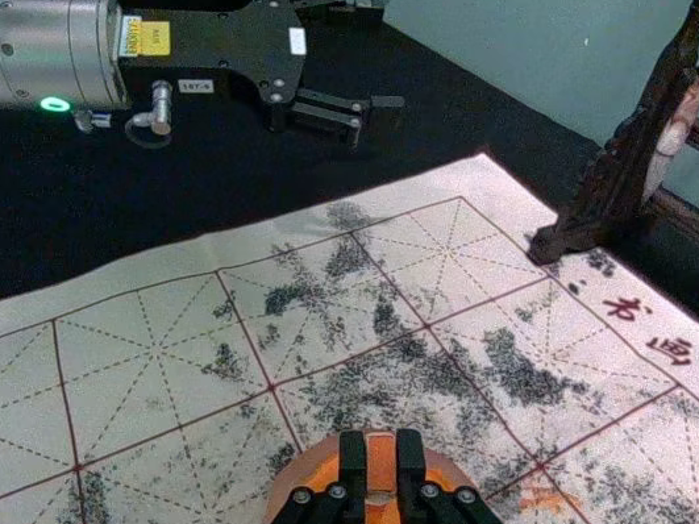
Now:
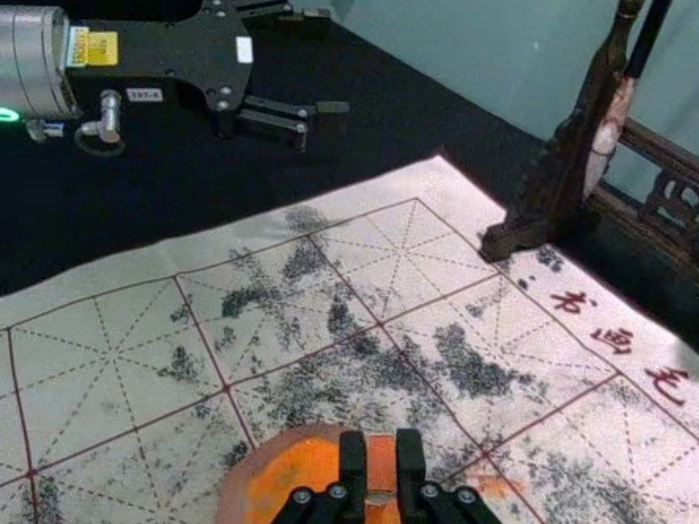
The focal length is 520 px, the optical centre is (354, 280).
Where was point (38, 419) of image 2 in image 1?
[84, 413]
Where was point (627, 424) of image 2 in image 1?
[689, 440]
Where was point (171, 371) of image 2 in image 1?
[215, 369]
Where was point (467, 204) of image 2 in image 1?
[514, 204]
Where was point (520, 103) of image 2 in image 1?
[567, 100]
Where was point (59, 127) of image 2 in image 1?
[107, 117]
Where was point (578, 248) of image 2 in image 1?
[632, 252]
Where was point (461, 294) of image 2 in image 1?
[509, 297]
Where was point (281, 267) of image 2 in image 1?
[323, 265]
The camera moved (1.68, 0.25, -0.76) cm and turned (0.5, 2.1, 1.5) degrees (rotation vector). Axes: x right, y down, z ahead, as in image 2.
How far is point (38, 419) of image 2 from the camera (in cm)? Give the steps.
In image 1: (84, 413)
Lens distortion: small
Corrected for the turn = (84, 413) rotated by (-0.5, -2.1, -1.5) degrees = (62, 428)
Disparity in x = 62 - 38 = 24 px
Pixels from centre = 62 - 354 = -292 px
Depth = (focal length * move right - pixels from centre * move ahead) / disparity = (520 * 1.68 - (-292) * (-0.76)) / 24 = (873.6 - 221.92) / 24 = 651.68 / 24 = 27.2 cm
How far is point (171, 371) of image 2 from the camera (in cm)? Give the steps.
In image 1: (215, 369)
Lens distortion: small
Corrected for the turn = (215, 369) rotated by (-0.5, -2.1, -1.5) degrees = (197, 379)
Disparity in x = 197 - 171 = 26 px
Pixels from centre = 197 - 354 = -157 px
Depth = (focal length * move right - pixels from centre * move ahead) / disparity = (520 * 1.68 - (-157) * (-0.76)) / 26 = (873.6 - 119.32) / 26 = 754.28 / 26 = 29.0 cm
